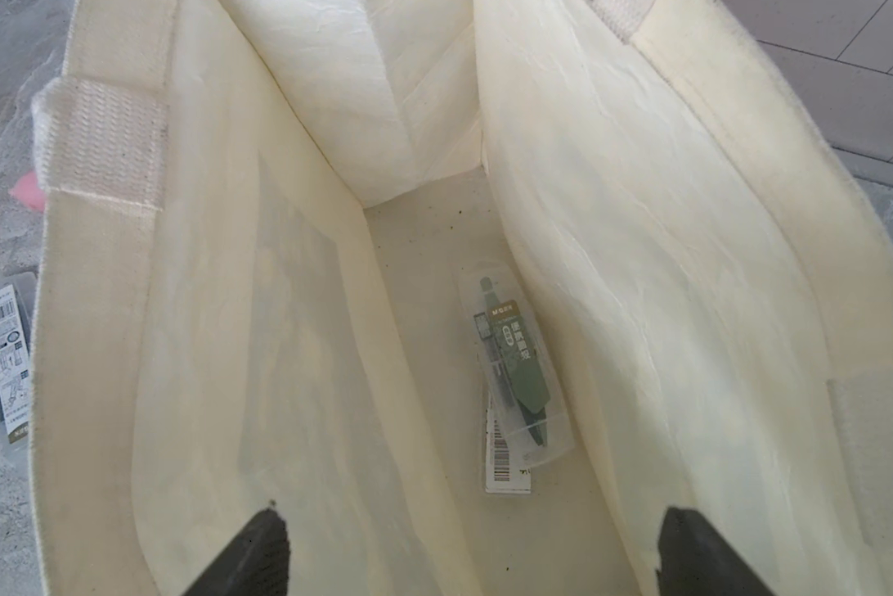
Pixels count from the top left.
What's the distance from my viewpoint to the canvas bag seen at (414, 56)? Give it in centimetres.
28.5 cm

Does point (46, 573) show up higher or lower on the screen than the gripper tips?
lower

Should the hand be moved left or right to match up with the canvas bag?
left

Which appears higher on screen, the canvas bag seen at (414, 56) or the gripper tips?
the canvas bag seen at (414, 56)

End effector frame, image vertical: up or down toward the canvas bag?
up

